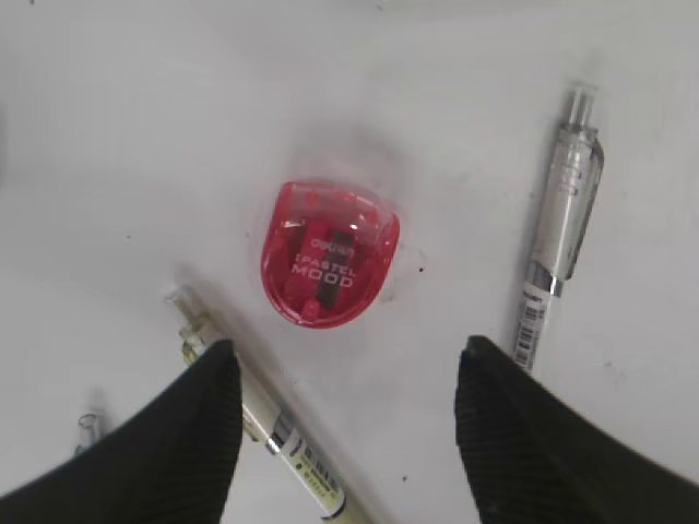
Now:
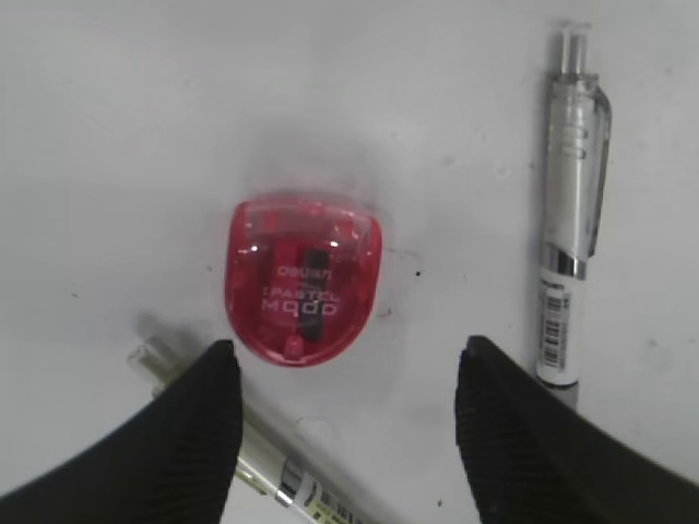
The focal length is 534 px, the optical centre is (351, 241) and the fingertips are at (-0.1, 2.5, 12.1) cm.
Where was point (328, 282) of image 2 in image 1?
[349, 259]
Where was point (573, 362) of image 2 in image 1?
[538, 366]
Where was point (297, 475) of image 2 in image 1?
[287, 428]
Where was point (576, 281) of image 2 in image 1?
[552, 296]
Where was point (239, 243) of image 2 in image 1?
[283, 214]
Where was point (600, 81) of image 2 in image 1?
[599, 134]
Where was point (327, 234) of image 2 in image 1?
[354, 220]
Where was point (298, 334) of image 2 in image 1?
[316, 299]
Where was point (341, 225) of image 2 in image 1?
[366, 215]
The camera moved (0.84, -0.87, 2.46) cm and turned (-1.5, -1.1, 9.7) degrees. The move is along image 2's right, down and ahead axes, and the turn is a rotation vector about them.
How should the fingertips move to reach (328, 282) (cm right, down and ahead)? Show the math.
Same point in image 1: (349, 259)
Lens distortion: small
Without the rotation = (349, 259) rotated by (1.5, 1.1, -9.7) degrees = (361, 244)
Disparity in y = 244 - 282 = -38 px
Pixels from centre = 244 - 241 = 3 px
Depth = (focal length · move down - pixels from centre · move ahead) / disparity = (534 · (-0.87) - 3 · 2.46) / (-38) = (-464.58 - 7.38) / (-38) = -471.96 / (-38) = 12.4 cm
Right of the camera = (x - centre x) · depth / focal length = (328 - 351) · 12.4 / 534 = -0.5 cm
Down from the camera = (y - centre y) · depth / focal length = (282 - 241) · 12.4 / 534 = 1.0 cm
From the fingertips = (right, down, depth) - fingertips = (-0.5, 1.0, 12.4) - (-0.1, 2.5, 12.1) = (-0.4, -1.5, 0.3) cm
Is that point where the fingertips would close? maybe
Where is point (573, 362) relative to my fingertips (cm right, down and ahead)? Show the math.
Same point in image 1: (538, 366)
Lens distortion: small
Without the rotation = (538, 366) rotated by (1.5, 1.1, -9.7) degrees = (566, 318)
Disparity in y = 318 - 362 = -44 px
Pixels from centre = 318 - 241 = 77 px
Depth = (focal length · move down - pixels from centre · move ahead) / disparity = (534 · (-0.87) - 77 · 2.46) / (-44) = (-464.58 - 189.42) / (-44) = -654 / (-44) = 14.9 cm
Right of the camera = (x - centre x) · depth / focal length = (573 - 351) · 14.9 / 534 = 6.2 cm
Down from the camera = (y - centre y) · depth / focal length = (362 - 241) · 14.9 / 534 = 3.4 cm
From the fingertips = (right, down, depth) - fingertips = (6.2, 3.4, 14.9) - (-0.1, 2.5, 12.1) = (6.3, 0.9, 2.8) cm
Is that point where the fingertips would close? no
